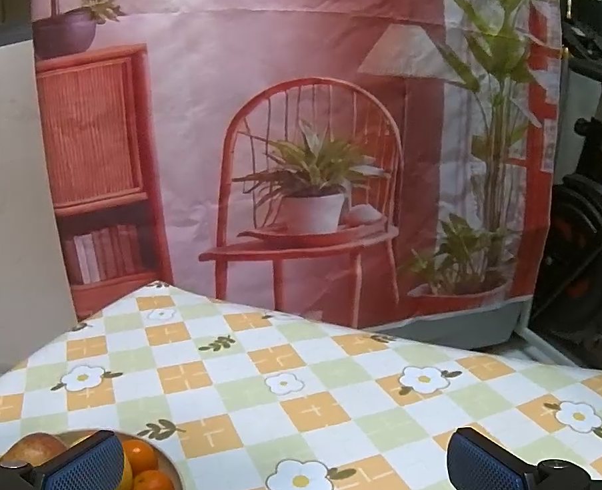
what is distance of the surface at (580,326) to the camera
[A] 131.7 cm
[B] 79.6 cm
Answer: [A] 131.7 cm
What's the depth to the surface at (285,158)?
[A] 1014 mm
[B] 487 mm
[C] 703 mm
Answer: [A] 1014 mm
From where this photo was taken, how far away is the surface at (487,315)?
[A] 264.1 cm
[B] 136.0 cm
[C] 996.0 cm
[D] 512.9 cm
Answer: [B] 136.0 cm
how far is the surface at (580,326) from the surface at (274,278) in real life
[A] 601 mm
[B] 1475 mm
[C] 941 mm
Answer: [C] 941 mm
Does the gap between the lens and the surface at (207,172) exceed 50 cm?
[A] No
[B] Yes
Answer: [B] Yes
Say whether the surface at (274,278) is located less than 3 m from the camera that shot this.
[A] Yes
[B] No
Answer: [A] Yes
